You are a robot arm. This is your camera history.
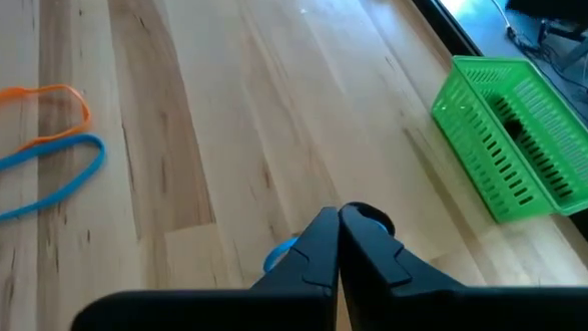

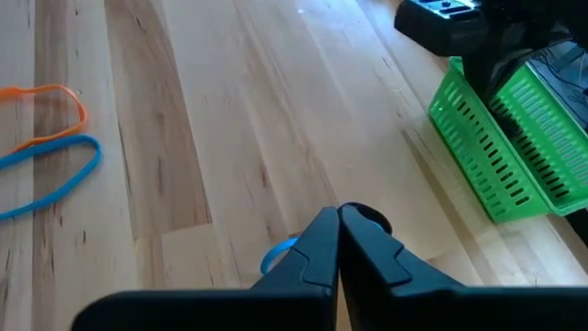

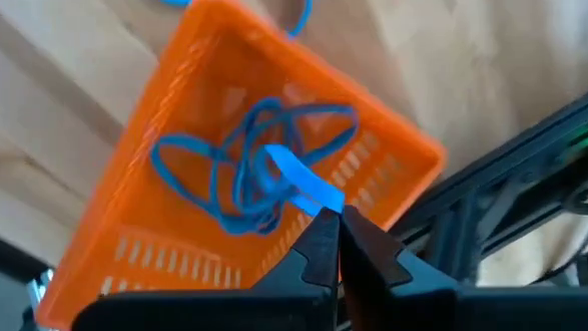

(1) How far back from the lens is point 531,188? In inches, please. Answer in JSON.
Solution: {"value_in": 8.3}
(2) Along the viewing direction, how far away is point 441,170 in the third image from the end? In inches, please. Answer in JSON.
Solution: {"value_in": 11.0}
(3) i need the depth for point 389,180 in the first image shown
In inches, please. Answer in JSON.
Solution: {"value_in": 10.1}
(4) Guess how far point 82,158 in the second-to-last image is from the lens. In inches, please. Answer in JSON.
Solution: {"value_in": 7.8}
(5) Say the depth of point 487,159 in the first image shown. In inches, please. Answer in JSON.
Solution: {"value_in": 10.2}
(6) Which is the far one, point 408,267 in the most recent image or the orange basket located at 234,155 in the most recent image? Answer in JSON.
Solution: {"value": "orange basket located at 234,155 in the most recent image"}
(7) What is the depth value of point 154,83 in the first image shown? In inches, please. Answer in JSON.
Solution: {"value_in": 9.5}
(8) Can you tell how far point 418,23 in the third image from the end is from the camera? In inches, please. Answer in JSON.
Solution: {"value_in": 15.9}
